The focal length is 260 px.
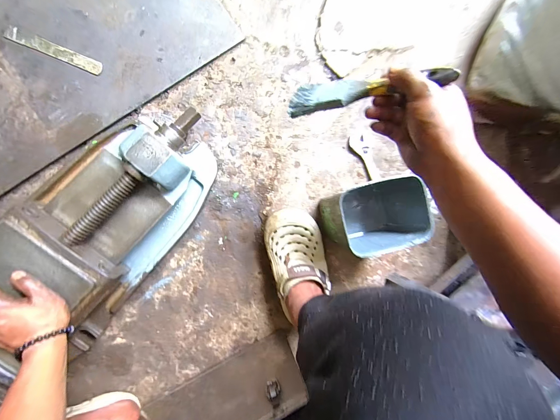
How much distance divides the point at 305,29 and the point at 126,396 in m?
0.901

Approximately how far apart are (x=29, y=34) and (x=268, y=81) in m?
0.461

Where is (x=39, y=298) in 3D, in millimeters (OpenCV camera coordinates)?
(-345, 126, 367)

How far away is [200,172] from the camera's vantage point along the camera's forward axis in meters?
0.525

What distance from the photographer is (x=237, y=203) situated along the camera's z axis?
1.888 feet

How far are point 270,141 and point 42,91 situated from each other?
451 millimetres

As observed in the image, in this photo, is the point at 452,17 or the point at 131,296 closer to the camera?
the point at 131,296

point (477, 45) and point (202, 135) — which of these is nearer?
point (202, 135)

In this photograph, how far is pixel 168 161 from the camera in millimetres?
423

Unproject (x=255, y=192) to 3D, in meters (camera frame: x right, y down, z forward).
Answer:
(-0.056, -0.038, 0.582)

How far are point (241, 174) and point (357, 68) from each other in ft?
1.244

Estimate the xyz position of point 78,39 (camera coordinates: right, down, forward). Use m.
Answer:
(-0.396, -0.333, 0.504)

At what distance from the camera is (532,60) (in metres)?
0.551

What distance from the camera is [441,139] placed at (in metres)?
0.235

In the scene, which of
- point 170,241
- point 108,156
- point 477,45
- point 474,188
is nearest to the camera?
point 474,188

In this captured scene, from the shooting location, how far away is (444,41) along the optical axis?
2.205 ft

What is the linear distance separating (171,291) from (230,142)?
34.9 cm

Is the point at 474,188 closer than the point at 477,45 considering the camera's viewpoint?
Yes

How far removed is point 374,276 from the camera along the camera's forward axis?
2.016 ft

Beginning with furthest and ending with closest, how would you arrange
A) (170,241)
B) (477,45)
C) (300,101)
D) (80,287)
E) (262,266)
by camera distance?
(477,45) > (262,266) > (170,241) > (80,287) > (300,101)

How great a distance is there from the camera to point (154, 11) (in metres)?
0.531

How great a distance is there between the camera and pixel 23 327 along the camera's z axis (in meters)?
0.349

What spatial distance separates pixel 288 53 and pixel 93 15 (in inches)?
15.59
